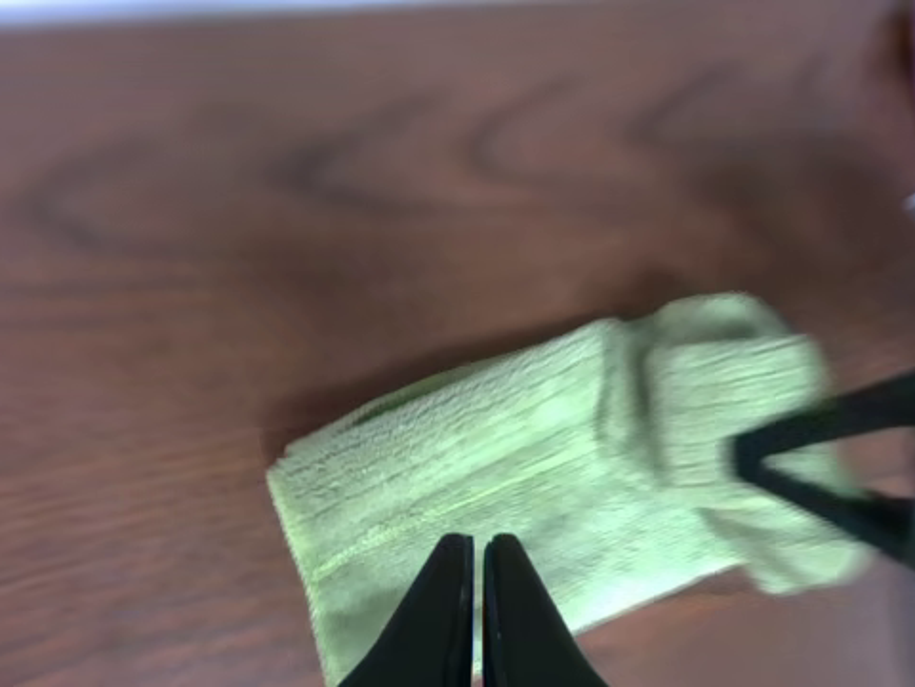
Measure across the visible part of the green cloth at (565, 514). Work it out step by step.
Physical size: about 11.8 cm
Edge pixels: (527, 350), (592, 625)
Size in pixels = sqrt((592 - 527)^2 + (625 - 350)^2) = 283 px
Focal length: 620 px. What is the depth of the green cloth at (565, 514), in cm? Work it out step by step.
Distance = focal length * physical size / size in pixels = 620 * 11.8 / 283 = 25.9 cm
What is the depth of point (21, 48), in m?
0.278
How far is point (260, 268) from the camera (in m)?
0.274
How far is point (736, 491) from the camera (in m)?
0.240
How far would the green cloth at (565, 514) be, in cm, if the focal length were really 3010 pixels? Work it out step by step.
Distance = focal length * physical size / size in pixels = 3010 * 11.8 / 283 = 125.5 cm
